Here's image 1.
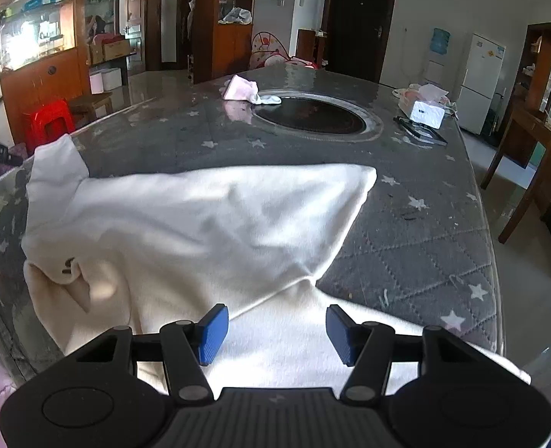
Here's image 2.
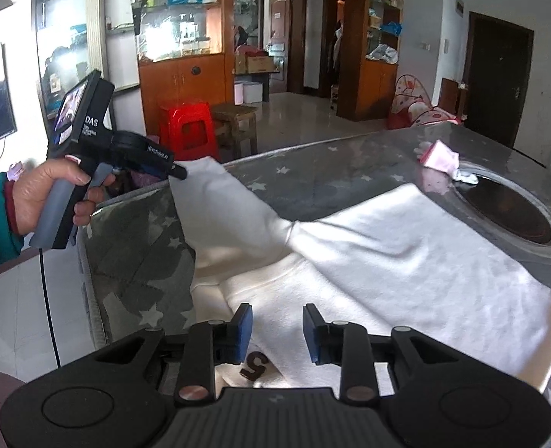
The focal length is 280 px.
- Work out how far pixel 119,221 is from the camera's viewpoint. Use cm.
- 30.6 centimetres
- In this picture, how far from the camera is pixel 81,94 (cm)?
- 19.8 centimetres
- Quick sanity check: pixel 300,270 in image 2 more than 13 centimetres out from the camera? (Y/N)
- Y
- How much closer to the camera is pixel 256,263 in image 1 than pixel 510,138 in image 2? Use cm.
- 270.6 centimetres
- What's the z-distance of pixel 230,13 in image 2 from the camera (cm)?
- 168.9 centimetres
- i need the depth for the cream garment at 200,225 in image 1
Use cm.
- 24.4 centimetres
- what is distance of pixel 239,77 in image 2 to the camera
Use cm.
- 358.8 centimetres
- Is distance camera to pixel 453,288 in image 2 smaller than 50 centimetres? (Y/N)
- Y
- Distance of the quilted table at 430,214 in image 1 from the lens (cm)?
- 30.2 centimetres
